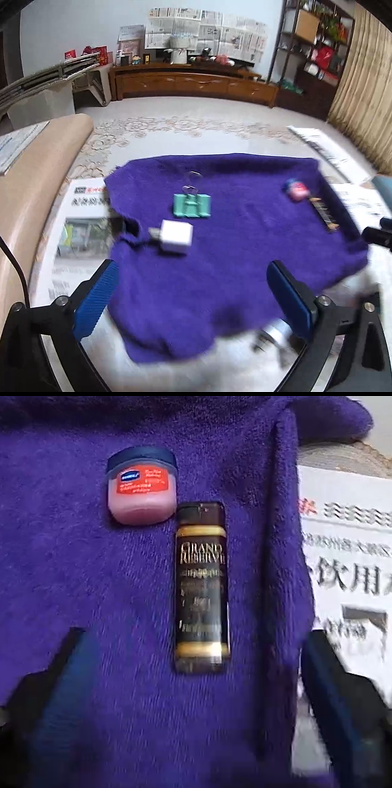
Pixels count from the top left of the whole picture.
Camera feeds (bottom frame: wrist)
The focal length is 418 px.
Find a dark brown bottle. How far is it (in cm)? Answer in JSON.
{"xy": [202, 587], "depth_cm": 17.2}
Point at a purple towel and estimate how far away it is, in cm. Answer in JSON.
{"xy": [0, 611], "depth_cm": 18.2}
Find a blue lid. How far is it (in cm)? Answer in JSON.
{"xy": [133, 456], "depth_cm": 19.8}
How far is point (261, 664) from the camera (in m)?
0.154
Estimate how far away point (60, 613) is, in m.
0.180
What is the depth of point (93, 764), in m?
0.144
